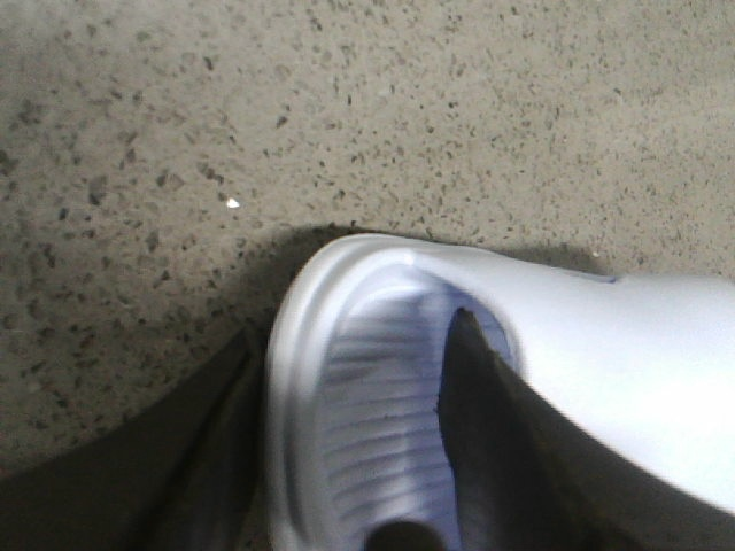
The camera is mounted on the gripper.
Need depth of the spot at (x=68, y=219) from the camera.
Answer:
0.109 m.
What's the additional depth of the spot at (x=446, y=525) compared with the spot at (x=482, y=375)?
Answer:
0.027 m.
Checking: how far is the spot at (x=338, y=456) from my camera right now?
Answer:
0.122 m.
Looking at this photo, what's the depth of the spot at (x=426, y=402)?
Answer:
0.133 m.
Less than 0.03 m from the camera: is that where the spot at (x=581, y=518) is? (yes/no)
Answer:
No.
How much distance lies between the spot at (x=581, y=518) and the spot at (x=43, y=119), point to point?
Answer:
0.111 m.
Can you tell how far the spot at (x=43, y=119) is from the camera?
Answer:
0.108 m.
